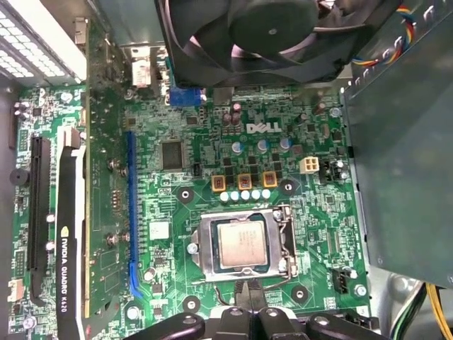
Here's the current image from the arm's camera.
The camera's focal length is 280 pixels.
Is the width of the cpu above 1 centimetre? True or false? True.
depth check: the cpu vs the graphics card, which is farther cpu
Which one is less deep in the scene, the black fan or the grey metal box? black fan
